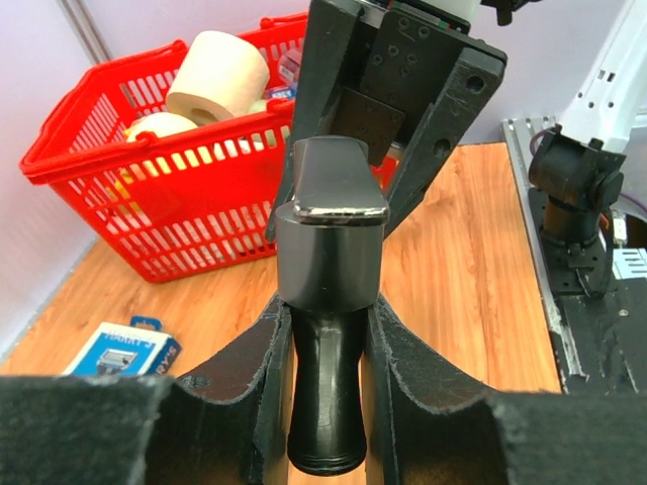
which one is more distant pixel (137, 125) or pixel (343, 365)
pixel (137, 125)
which one is more distant pixel (517, 275) or pixel (329, 368)
pixel (517, 275)
which one is more distant pixel (255, 165) or pixel (183, 248)
pixel (183, 248)
Where along the depth axis is pixel (362, 94), counting from the camera?
0.235 m
